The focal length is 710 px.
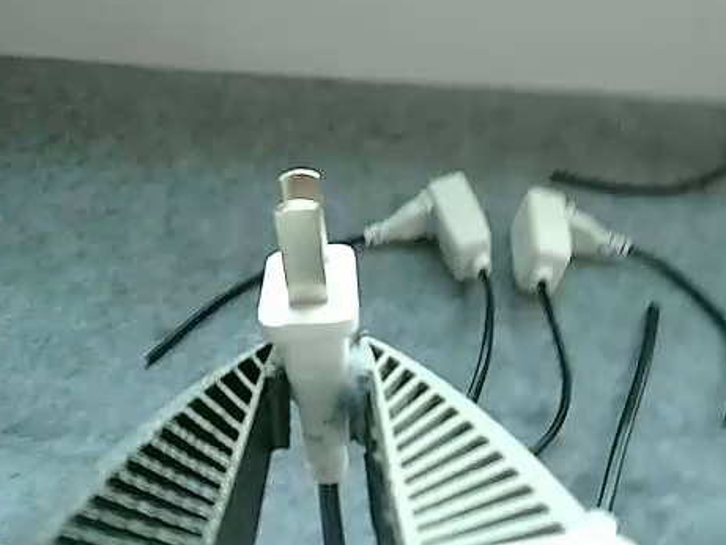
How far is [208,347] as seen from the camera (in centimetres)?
30.6

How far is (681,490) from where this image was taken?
0.935 feet

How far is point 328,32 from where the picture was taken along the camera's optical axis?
18.24 inches

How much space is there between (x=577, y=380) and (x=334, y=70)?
274mm

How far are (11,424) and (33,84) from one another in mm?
248

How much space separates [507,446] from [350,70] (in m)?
0.419

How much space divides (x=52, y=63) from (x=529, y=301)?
33.5 centimetres

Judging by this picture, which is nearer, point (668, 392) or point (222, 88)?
point (668, 392)

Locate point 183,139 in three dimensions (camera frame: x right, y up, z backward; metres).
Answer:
(-0.104, 0.077, -0.408)

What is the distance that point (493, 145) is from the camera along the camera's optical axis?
0.435 m

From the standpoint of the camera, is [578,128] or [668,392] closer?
[668,392]

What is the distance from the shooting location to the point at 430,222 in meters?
0.366

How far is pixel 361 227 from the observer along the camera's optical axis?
370 mm

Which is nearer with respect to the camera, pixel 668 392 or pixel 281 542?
pixel 281 542

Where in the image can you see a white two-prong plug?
(312, 298)

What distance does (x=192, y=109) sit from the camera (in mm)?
431

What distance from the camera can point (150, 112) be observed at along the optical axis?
1.390 feet

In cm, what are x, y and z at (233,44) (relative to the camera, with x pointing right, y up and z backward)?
(-8.7, 15.3, -47.1)
